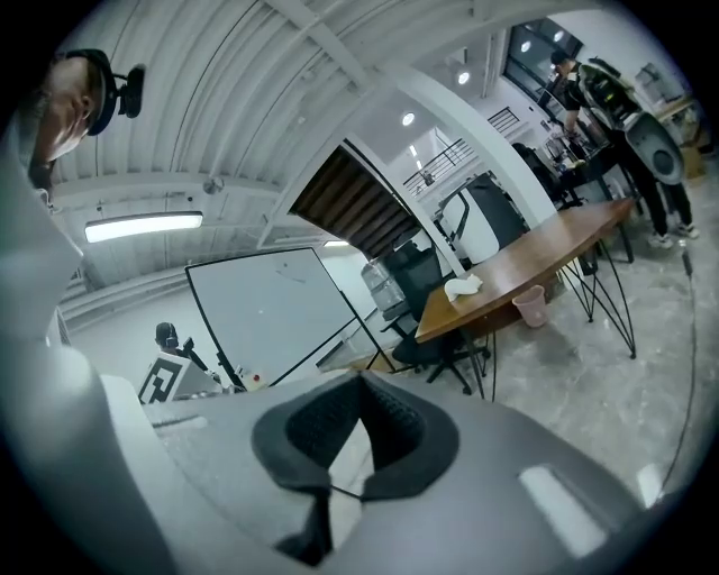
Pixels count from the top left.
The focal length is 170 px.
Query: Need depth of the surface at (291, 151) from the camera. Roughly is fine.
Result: roughly 1.74 metres
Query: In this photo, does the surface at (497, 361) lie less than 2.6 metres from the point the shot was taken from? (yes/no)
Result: yes
